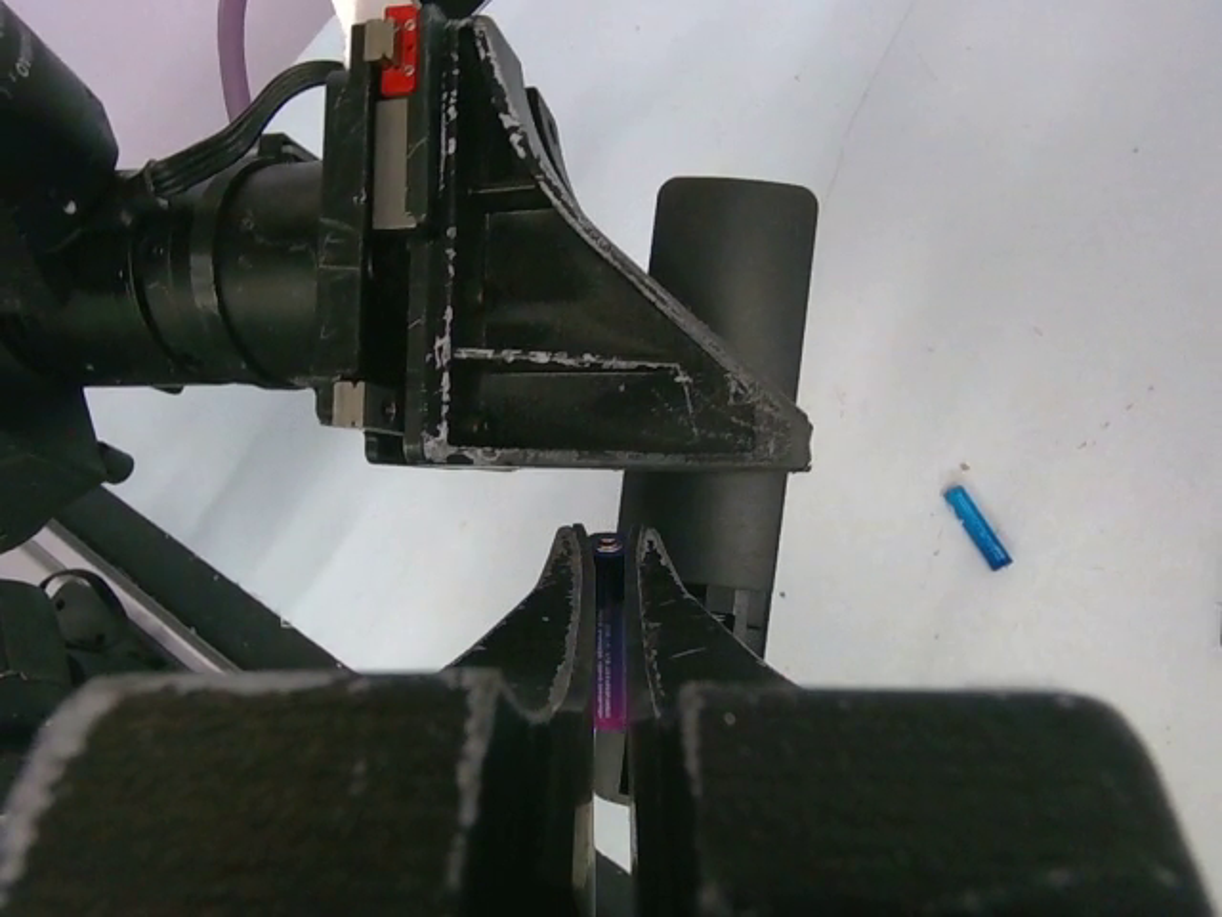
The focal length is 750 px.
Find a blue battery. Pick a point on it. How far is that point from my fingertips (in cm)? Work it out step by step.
Where the fingertips would meet: at (613, 548), depth ≈ 14.9 cm
Blue battery: at (965, 507), depth ≈ 35.7 cm
Forward = object depth - fingertip depth = 35.7 - 14.9 = 20.8 cm
Right of the fingertips ≈ 16.7 cm
Down from the fingertips ≈ 0.4 cm
Distance = √(forward² + right² + down²) = √(20.8² + 16.7² + 0.4²) = 26.7 cm
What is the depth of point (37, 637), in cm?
32.6
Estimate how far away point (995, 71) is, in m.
0.453
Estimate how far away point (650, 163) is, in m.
0.483
